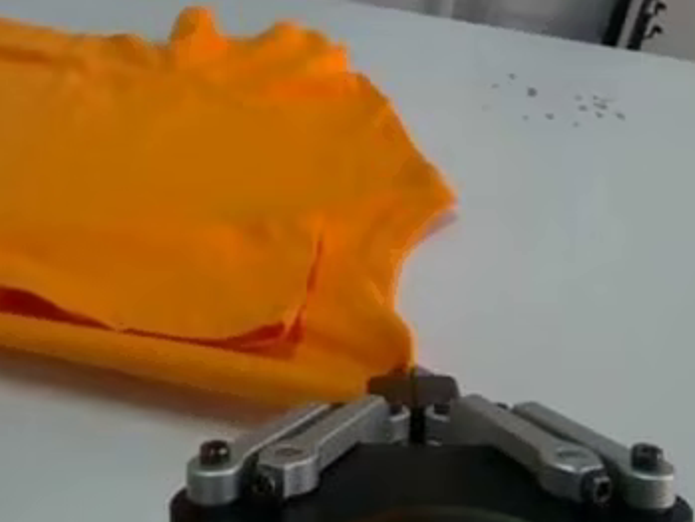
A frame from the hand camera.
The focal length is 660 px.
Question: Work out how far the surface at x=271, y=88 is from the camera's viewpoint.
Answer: 44.4 cm

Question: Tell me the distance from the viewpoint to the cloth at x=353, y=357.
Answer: 27.1 cm

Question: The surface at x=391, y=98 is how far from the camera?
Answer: 47.0 cm

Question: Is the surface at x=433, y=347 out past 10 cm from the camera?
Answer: Yep

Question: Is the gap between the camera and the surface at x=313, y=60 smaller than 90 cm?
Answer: Yep

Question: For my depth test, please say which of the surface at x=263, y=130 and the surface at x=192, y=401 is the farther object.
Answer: The surface at x=263, y=130

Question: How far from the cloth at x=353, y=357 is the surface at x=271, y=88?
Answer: 23.9 cm

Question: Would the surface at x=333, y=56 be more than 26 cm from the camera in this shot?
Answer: Yep

